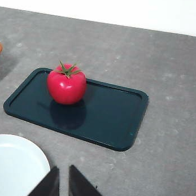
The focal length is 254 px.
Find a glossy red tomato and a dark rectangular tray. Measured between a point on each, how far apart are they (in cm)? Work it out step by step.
Glossy red tomato: at (66, 83), depth ≈ 47.2 cm
Dark rectangular tray: at (114, 114), depth ≈ 49.1 cm
Offset across the image ≈ 11.0 cm
Depth offset = 49.1 − 47.2 = 1.9 cm
Total distance = √(offset across the image² + depth offset²) = √(11.0² + 1.9²) = 11.2 cm
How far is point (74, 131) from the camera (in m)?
0.464
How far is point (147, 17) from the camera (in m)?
0.715
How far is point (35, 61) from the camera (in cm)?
64.2
